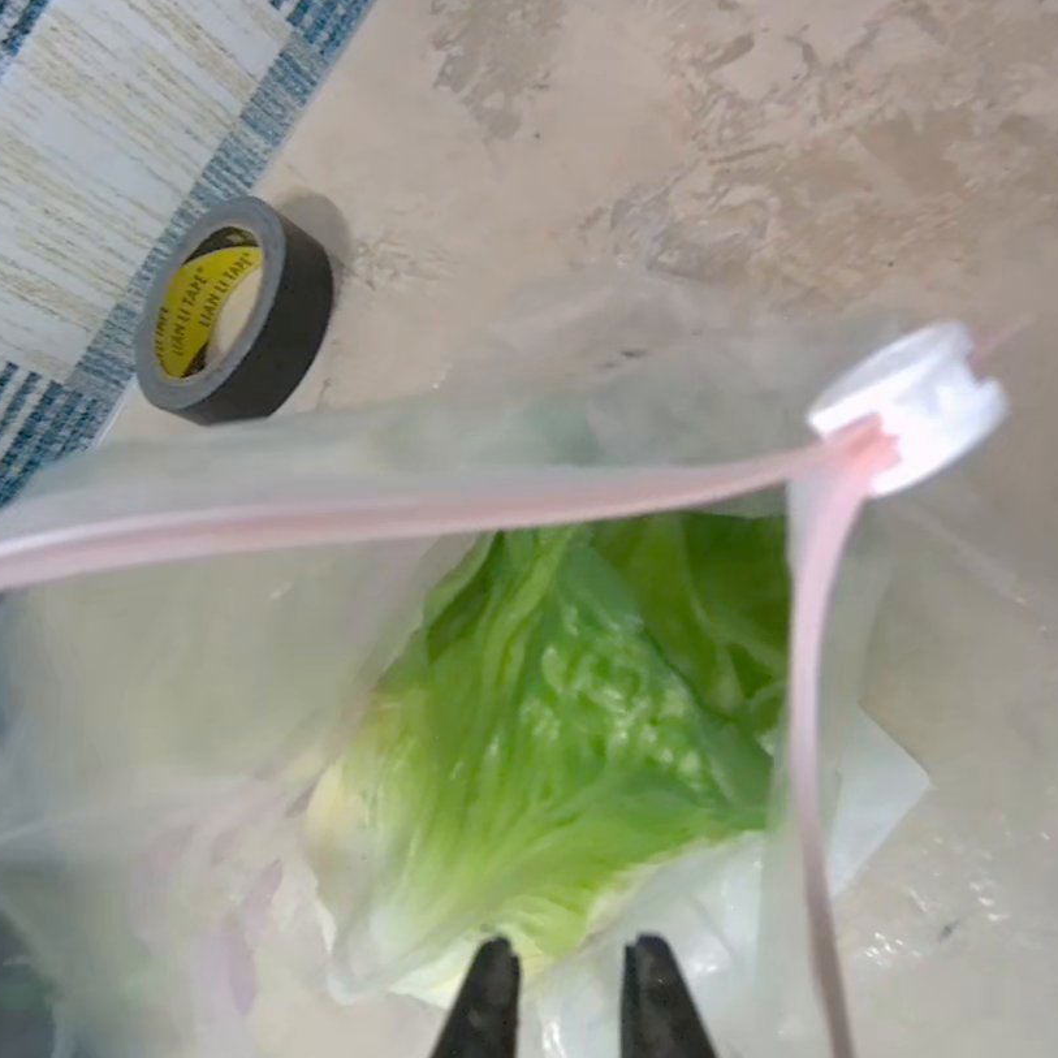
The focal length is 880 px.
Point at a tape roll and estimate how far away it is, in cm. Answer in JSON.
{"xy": [216, 374], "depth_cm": 40.1}
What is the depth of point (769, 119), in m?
0.321
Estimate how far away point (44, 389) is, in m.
0.555
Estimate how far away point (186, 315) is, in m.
0.458
